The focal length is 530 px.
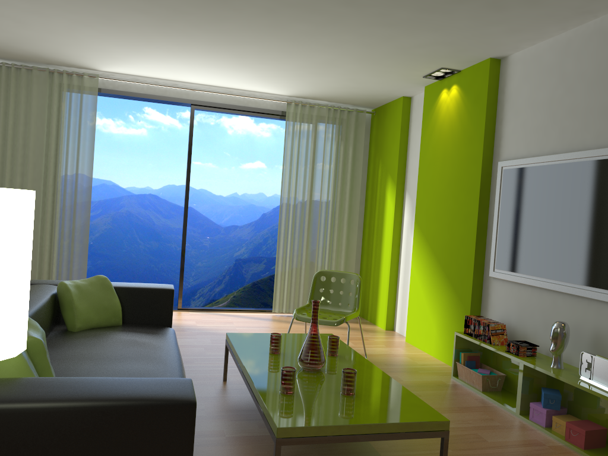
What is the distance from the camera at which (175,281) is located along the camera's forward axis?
40.1 feet

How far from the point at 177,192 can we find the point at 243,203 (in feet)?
5.05

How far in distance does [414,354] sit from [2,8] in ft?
14.7

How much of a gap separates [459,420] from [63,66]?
5.17m

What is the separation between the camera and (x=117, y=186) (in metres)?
11.7

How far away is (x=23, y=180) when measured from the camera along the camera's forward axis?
18.4 feet

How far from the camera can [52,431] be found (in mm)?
1548

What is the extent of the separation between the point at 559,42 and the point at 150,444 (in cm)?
368

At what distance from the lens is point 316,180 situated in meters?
6.45

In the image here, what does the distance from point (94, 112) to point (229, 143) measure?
6.73 m

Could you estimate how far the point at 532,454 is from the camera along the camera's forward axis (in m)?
2.91

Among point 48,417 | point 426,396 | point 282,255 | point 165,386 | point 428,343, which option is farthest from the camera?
point 282,255

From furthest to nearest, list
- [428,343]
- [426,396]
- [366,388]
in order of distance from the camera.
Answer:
[428,343] > [426,396] > [366,388]

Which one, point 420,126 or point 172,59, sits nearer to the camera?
point 172,59

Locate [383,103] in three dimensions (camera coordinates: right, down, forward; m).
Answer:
(0.95, -1.49, 6.32)

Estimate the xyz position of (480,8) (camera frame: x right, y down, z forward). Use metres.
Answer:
(1.13, -1.41, 3.38)

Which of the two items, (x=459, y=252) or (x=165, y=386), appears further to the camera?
(x=459, y=252)

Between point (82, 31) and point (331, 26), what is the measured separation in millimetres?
2125

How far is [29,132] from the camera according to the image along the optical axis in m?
5.56

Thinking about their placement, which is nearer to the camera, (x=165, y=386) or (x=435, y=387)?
(x=165, y=386)

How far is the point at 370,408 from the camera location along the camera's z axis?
2.48 m

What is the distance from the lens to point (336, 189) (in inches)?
258

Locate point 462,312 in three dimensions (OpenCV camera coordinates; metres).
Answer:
(1.35, 0.72, 4.49)
